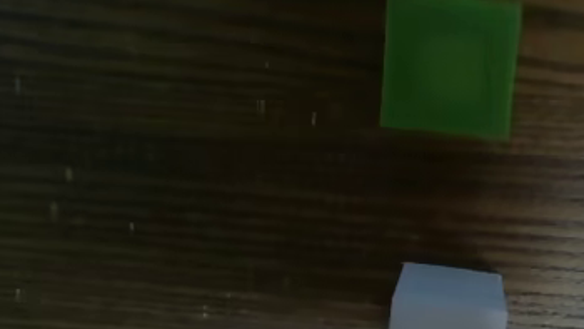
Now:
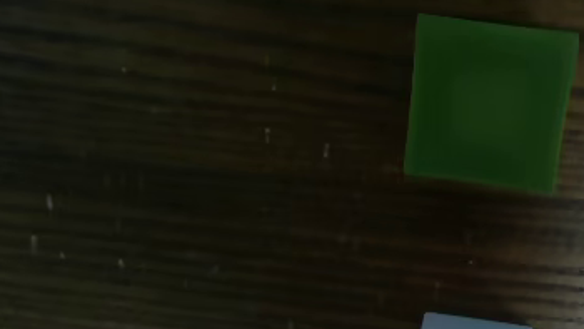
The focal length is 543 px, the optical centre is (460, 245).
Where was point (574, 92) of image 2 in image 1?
[525, 59]
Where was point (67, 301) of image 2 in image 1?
[83, 263]
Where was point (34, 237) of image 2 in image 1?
[54, 206]
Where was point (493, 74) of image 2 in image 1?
[451, 38]
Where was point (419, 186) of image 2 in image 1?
[396, 148]
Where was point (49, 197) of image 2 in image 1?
[68, 169]
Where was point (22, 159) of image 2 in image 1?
[43, 134]
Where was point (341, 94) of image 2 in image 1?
[325, 68]
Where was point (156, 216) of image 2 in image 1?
[163, 182]
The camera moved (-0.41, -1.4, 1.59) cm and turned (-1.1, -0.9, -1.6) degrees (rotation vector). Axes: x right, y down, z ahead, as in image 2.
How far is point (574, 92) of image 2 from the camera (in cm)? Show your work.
In image 1: (525, 59)
Lens distortion: small
With the camera's turn undone = (525, 59) rotated by (1.1, 0.9, 1.6) degrees = (540, 49)
Disparity in y = 49 − 92 = -43 px
Pixels from centre = 49 − 245 = -196 px
Depth = (focal length × move down − pixels from centre × move ahead) / disparity = (543 × (-1.4) − (-196) × 1.59) / (-43) = (-760.2 − (-311.64)) / (-43) = -448.56 / (-43) = 10.4 cm
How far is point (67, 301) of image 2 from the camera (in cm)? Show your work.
In image 1: (83, 263)
Lens distortion: small
With the camera's turn undone = (83, 263) rotated by (1.1, 0.9, 1.6) degrees = (95, 242)
Disparity in y = 242 − 301 = -59 px
Pixels from centre = 242 − 245 = -3 px
Depth = (focal length × move down − pixels from centre × move ahead) / disparity = (543 × (-1.4) − (-3) × 1.59) / (-59) = (-760.2 − (-4.77)) / (-59) = -755.43 / (-59) = 12.8 cm
